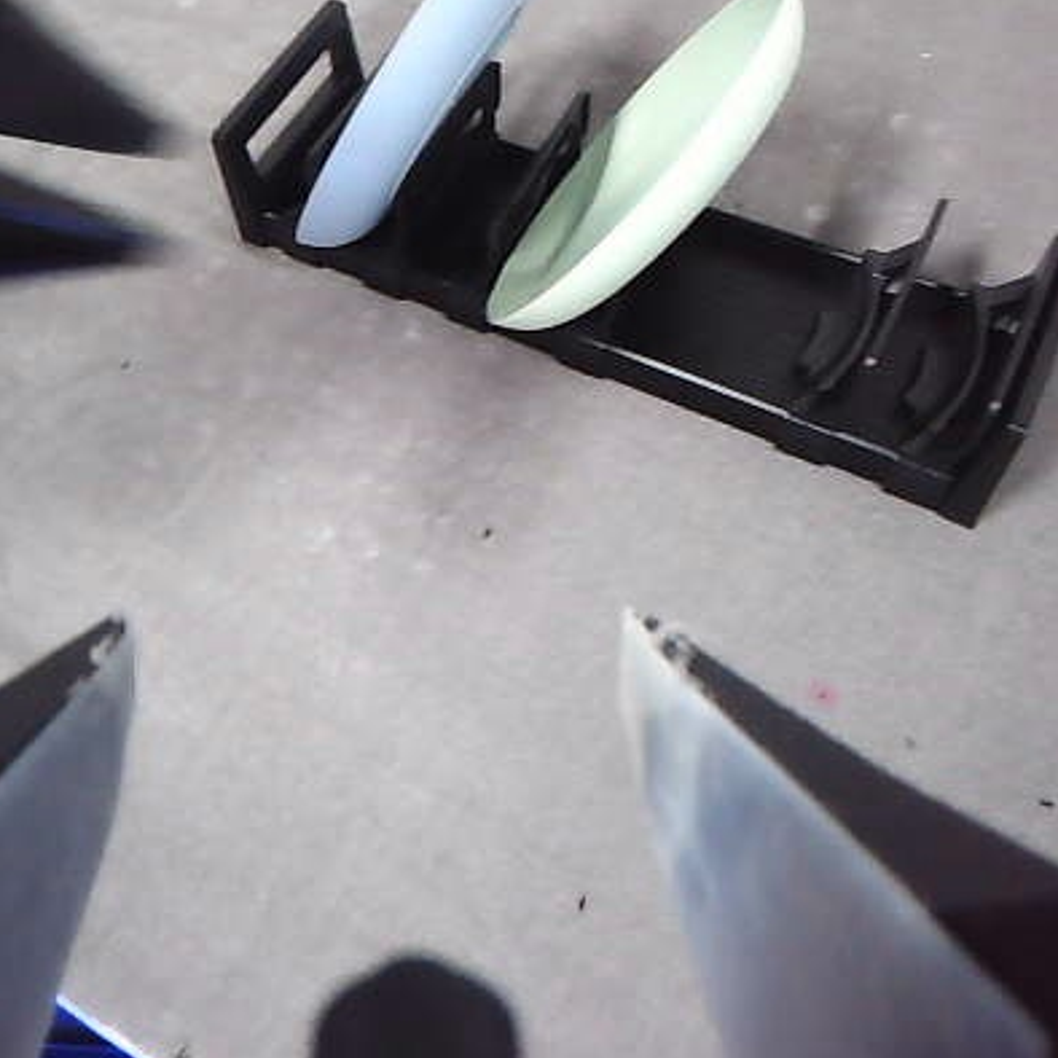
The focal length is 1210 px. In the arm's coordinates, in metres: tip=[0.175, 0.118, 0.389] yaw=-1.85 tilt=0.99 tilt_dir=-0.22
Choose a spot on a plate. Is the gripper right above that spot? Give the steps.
Plate: at (573, 264)
Where the gripper would land: below the picture
Error right in the picture ~ 0.054 m
Error up in the picture ~ 0.297 m
Picture right, in the arm's axes = (cos(yaw), sin(yaw)) = (cos(-1.85), sin(-1.85)) = (-0.276, -0.961)
Picture up, in the arm's axes = (-sin(yaw), cos(yaw)) = (0.961, -0.276)
Move = error right * picture right + error up * picture up = 0.054 * (-0.276, -0.961) + 0.297 * (0.961, -0.276) = (0.271, -0.134) m
New position = tip + move = (0.175, 0.118) + (0.271, -0.134) = (0.446, -0.016) m
Length of the move = sqrt(0.271**2 + (-0.134)**2) = 0.302 m
Lined up (within 0.02 m)? 0.302 >= 0.02, so no
